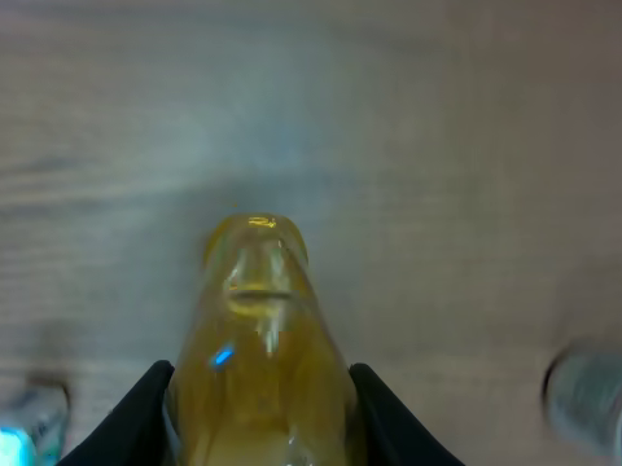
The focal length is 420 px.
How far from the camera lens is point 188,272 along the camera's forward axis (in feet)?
0.827

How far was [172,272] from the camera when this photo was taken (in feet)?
0.821

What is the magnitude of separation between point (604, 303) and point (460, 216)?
0.414ft

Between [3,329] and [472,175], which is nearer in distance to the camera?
[3,329]

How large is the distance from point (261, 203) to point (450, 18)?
0.171m

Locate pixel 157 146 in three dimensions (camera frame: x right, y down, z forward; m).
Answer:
(-0.092, -0.052, 0.244)

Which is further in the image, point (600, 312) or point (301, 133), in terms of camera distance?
point (600, 312)

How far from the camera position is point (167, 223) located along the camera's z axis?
248 millimetres

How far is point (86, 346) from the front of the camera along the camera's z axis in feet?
0.795

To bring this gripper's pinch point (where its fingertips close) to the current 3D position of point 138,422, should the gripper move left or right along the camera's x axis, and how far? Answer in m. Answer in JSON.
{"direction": "left", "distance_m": 0.019}

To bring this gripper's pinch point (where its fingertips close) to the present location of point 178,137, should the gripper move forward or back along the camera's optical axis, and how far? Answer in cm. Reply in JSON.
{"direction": "forward", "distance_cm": 15.2}

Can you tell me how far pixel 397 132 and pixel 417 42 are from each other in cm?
5.9

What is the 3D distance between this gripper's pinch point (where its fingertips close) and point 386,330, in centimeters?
19.7

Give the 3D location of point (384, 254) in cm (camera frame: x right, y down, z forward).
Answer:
(4.7, 1.4, 27.7)

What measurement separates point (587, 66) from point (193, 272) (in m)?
0.297

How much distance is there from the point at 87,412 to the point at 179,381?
21.3 centimetres

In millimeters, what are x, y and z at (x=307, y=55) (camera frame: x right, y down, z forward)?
(-2, -110, 259)

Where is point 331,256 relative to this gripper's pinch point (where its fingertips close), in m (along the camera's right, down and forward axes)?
(0.021, -0.019, 0.175)

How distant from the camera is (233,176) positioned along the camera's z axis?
0.254 meters

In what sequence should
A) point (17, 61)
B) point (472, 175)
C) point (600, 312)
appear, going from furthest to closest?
point (600, 312) → point (472, 175) → point (17, 61)

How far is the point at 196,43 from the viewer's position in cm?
24.5

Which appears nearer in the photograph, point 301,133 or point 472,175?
point 301,133

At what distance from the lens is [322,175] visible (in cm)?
26.6

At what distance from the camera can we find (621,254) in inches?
12.32

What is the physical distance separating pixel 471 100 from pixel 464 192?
6.0cm

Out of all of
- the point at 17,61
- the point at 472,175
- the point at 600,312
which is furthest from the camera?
the point at 600,312

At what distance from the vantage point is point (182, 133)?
247 millimetres
